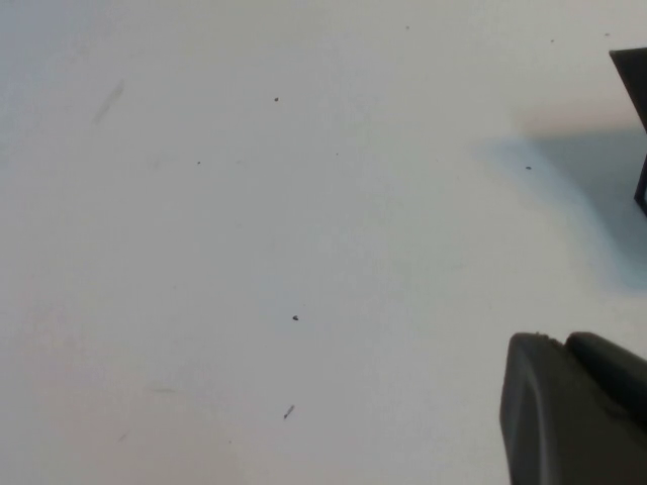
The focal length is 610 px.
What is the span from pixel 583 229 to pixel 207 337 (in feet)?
0.65

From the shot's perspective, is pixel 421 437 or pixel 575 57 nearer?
pixel 421 437

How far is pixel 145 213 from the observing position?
36.9 cm

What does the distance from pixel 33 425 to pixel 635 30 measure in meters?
0.47

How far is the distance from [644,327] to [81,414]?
24.8cm

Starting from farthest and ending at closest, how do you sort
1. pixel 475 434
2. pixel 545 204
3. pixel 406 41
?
1. pixel 406 41
2. pixel 545 204
3. pixel 475 434

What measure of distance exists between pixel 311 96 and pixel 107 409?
268 mm

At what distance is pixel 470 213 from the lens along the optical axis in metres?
0.33

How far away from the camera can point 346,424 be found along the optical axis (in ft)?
0.82

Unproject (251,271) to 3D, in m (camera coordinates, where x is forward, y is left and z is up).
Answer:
(0.323, 0.036, -0.011)

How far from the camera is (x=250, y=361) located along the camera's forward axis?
0.28 metres

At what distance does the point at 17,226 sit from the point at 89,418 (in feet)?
0.52

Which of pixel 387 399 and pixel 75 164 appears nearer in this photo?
pixel 387 399

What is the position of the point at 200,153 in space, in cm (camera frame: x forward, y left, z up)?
(41.0, 8.0, 6.6)

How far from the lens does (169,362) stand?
28.6 centimetres

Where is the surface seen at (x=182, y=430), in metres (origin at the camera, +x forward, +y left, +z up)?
(0.259, 0.058, -0.076)

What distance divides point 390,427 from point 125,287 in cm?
16.2

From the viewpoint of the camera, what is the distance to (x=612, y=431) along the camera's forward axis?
75mm

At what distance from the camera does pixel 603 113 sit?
1.261ft

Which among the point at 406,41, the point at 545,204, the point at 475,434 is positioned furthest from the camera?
the point at 406,41

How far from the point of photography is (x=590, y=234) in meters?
0.31

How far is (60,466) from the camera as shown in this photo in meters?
0.25
